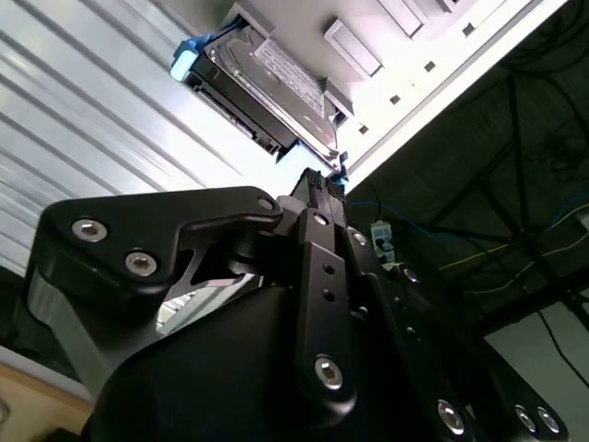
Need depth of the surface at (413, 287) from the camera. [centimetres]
11.3 centimetres
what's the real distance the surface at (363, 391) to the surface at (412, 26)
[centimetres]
30.1 centimetres
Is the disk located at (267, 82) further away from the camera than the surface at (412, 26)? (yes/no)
No
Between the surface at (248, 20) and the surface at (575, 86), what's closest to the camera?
The surface at (248, 20)
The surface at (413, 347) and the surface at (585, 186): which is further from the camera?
The surface at (585, 186)
